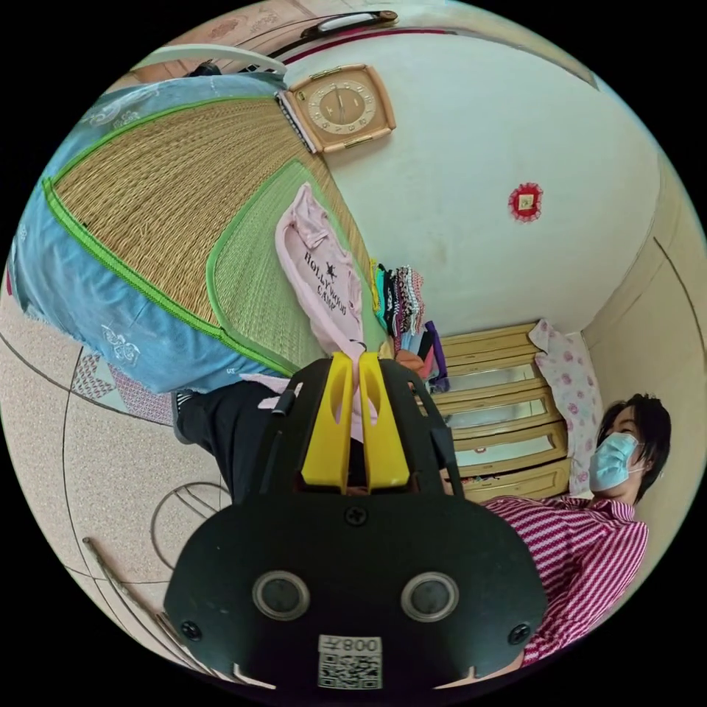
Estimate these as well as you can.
The z-distance from the camera to point x=373, y=289 is 1.13m.
From the lens, point x=476, y=319 is about 1.82m away.
From the lens, point x=431, y=370 is about 1.65m away.
In this image, the depth of point x=443, y=359 is roughly 1.64m.
The straight-line distance between point x=468, y=373 and point x=443, y=359 is 0.43m.
The depth of point x=447, y=292 is 1.50m.
Comparing point x=330, y=207 with point x=468, y=373, the nearer to the camera is point x=330, y=207.
